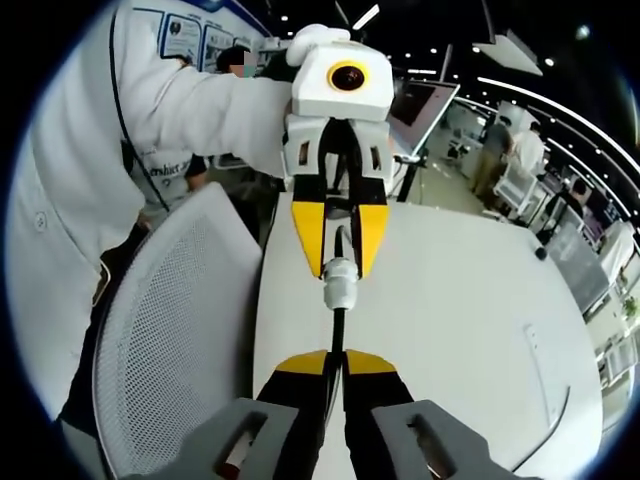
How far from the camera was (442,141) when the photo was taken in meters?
3.822

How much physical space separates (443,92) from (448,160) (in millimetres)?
4319

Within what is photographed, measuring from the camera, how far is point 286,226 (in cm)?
44.0

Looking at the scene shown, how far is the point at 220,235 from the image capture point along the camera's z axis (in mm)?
282

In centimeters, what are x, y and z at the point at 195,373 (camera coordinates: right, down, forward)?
(-15.2, 14.1, 17.5)

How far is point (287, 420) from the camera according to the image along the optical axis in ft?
0.151

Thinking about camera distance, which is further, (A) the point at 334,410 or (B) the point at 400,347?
(B) the point at 400,347

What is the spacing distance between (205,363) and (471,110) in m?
5.558

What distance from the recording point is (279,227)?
43.5cm

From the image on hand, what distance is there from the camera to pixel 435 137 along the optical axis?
13.171ft

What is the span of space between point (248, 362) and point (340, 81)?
0.349m

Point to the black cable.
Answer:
(339, 331)

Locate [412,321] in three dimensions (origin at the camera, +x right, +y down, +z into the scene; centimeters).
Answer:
(13.8, 12.0, 32.0)

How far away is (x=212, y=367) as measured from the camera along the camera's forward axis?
204 millimetres

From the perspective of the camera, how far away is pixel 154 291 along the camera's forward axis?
0.548 feet

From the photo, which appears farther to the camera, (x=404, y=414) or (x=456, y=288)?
(x=456, y=288)

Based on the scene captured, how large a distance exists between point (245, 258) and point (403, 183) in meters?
0.600

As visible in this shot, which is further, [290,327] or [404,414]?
[290,327]
